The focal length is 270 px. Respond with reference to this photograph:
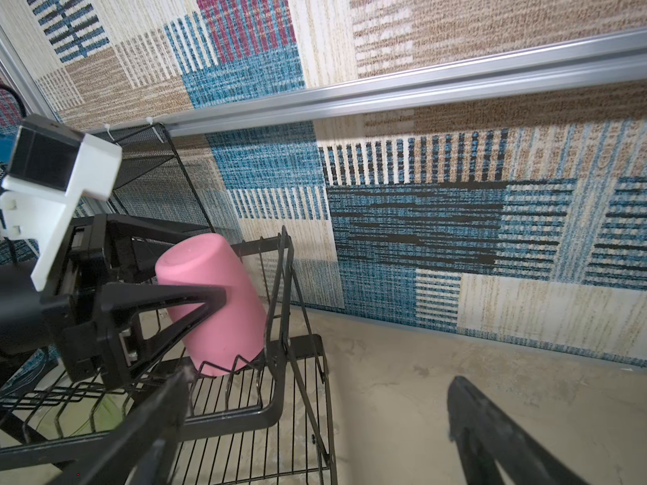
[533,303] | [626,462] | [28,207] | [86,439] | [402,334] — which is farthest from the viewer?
[402,334]

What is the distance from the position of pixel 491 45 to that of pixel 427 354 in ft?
1.315

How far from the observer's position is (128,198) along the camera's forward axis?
664mm

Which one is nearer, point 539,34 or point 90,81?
point 539,34

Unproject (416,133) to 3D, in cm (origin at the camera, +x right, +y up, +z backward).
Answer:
(12.2, 13.4, -36.1)

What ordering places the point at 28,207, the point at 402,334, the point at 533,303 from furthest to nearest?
the point at 402,334 → the point at 533,303 → the point at 28,207

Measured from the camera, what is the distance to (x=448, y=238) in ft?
1.381

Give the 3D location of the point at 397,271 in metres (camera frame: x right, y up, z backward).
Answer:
(0.131, -0.048, -0.486)

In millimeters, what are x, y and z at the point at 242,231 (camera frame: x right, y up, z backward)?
(-175, 23, -583)

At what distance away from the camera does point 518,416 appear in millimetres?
363

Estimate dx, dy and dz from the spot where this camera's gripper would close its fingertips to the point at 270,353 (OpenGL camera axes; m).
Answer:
(-0.037, -0.025, -0.101)

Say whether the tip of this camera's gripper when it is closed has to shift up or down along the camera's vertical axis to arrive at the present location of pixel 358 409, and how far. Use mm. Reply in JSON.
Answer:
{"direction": "down", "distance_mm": 178}

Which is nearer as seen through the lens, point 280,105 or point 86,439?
point 86,439

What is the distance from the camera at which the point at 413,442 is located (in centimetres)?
35.9

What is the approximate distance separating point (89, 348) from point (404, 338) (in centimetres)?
44.1

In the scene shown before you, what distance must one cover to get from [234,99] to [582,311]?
0.594 meters

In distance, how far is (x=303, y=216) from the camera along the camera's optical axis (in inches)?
19.76

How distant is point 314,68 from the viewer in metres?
0.357

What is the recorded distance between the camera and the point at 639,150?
29.0cm

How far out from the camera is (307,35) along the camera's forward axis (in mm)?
338

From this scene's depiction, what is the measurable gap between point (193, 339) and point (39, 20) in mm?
644

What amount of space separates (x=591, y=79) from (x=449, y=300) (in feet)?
1.099

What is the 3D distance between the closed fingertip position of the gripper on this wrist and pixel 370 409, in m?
0.359

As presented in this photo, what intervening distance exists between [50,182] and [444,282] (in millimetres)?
483

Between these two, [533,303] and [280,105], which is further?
[533,303]

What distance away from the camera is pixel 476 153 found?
0.348 meters

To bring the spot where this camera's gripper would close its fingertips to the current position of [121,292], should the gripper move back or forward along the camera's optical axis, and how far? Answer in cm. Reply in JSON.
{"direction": "forward", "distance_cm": 7.6}
